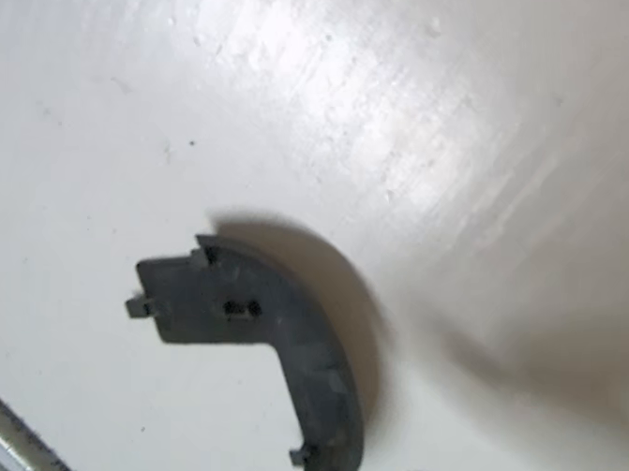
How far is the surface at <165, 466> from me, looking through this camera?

It's 6.2 inches away.

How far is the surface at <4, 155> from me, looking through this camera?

It's 5.4 inches away.

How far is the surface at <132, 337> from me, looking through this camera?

It's 5.7 inches away.

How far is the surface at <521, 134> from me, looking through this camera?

It's 3.6 inches away.

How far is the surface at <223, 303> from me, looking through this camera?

It's 4.9 inches away.

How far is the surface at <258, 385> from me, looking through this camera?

It's 5.3 inches away.

